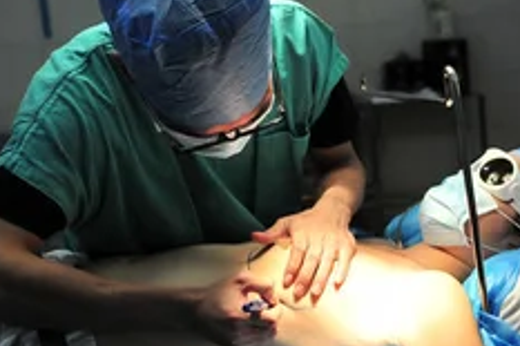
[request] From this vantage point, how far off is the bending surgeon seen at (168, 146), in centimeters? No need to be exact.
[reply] 179
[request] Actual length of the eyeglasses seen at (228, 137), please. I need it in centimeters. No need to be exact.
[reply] 16
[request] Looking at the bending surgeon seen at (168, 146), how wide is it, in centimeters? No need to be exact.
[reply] 52
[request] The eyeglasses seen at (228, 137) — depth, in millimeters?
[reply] 1723
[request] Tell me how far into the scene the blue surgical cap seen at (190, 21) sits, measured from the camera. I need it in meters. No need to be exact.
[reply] 1.62
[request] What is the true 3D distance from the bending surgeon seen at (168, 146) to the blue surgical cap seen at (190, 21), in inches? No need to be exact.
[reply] 9
